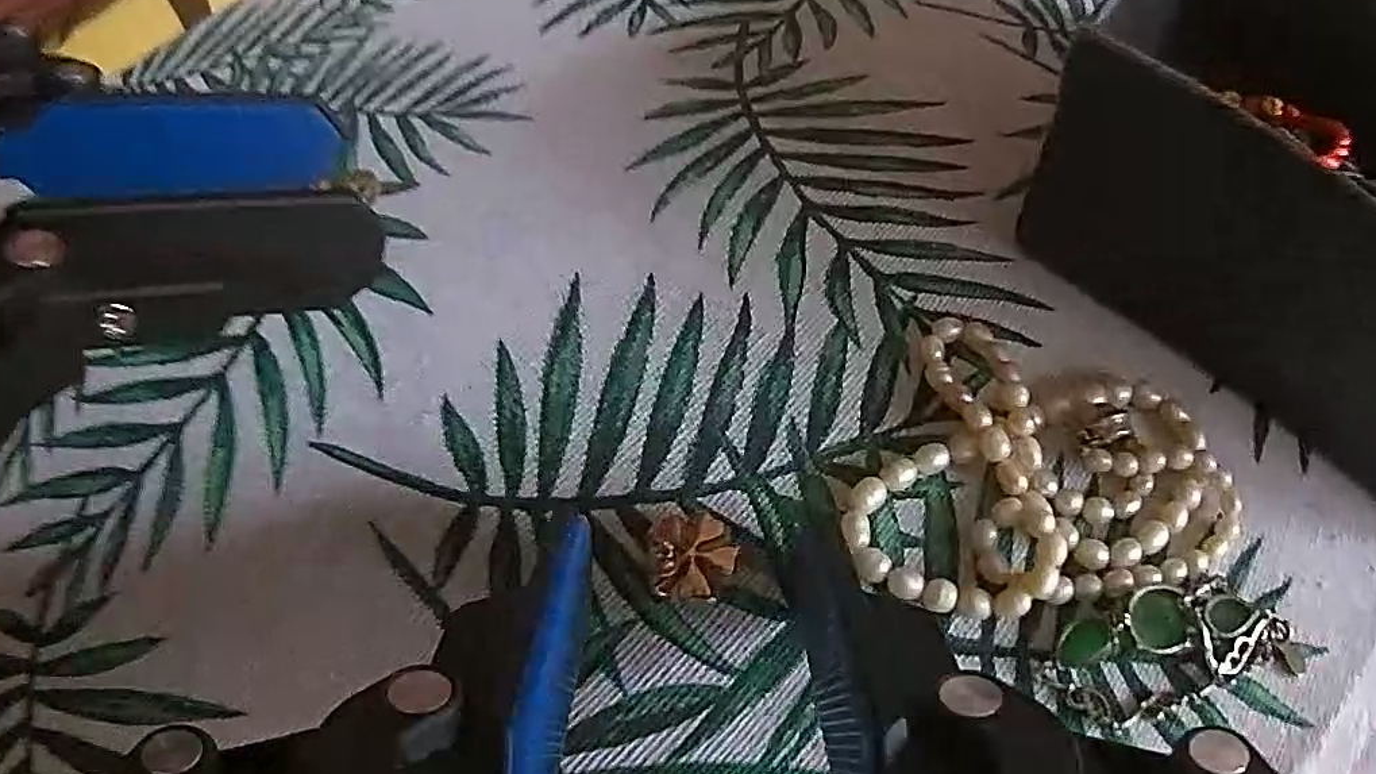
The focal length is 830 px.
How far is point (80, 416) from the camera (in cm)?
14.5
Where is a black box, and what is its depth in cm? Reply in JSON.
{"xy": [1324, 288], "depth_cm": 11.5}
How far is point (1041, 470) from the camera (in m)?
0.132
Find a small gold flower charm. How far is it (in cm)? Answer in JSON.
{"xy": [694, 550], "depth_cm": 13.0}
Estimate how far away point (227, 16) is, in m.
0.245
